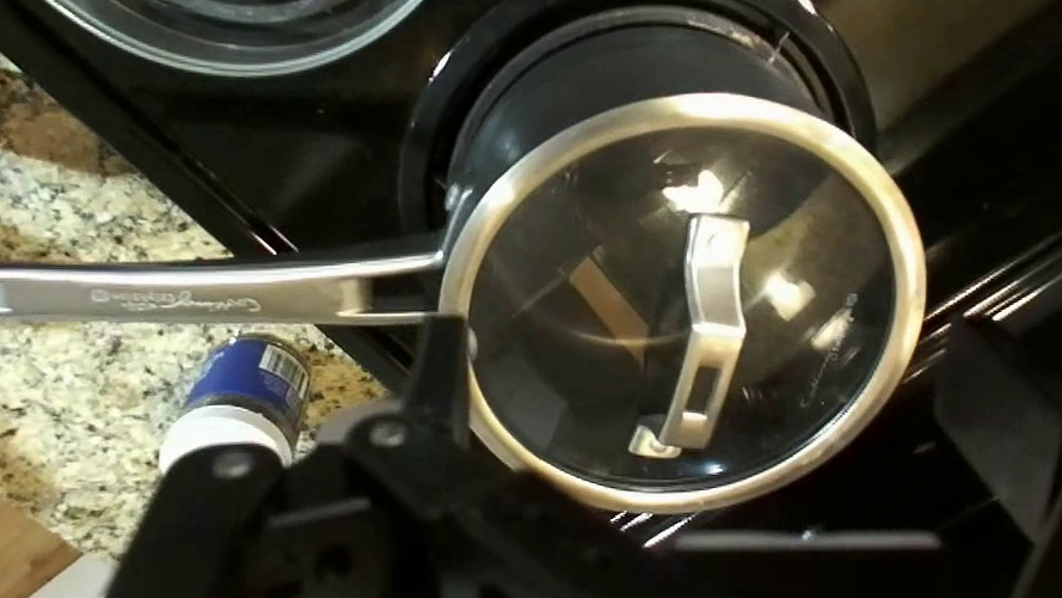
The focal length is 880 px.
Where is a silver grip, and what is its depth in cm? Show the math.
Position in the image: (717, 275)
Edges: (688, 449), (727, 217)
Span in pixels = sqrt((727 - 688)**2 + (449 - 217)**2) = 235 px
Actual span ~ 8.1 cm
Depth = focal length * actual span / span in pixels = 880 * 8.1 / 235 = 30.3 cm
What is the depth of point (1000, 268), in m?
0.478
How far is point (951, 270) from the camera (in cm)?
47.8
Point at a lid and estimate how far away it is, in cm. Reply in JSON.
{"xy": [665, 300], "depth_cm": 32.0}
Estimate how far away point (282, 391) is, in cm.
49.8
